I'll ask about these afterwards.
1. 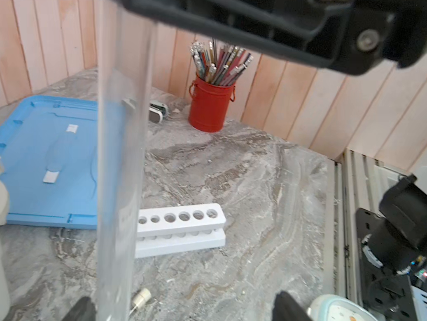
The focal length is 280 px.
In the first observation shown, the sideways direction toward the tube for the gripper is left.
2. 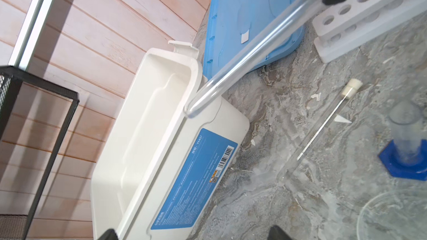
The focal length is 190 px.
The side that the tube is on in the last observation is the right.
